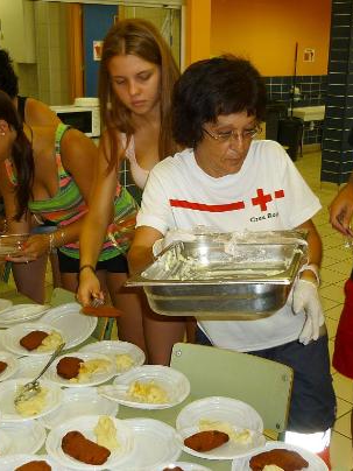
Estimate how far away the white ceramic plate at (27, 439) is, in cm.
130.7
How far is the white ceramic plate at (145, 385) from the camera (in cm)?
147.5
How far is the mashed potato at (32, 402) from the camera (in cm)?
137.7
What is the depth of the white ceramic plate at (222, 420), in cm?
133.1
